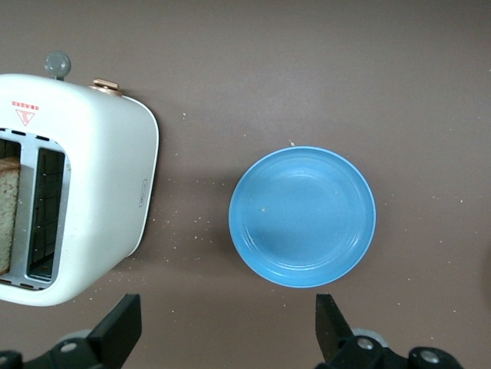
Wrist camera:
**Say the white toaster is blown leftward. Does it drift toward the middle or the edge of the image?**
the edge

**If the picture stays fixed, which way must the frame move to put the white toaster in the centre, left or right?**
left

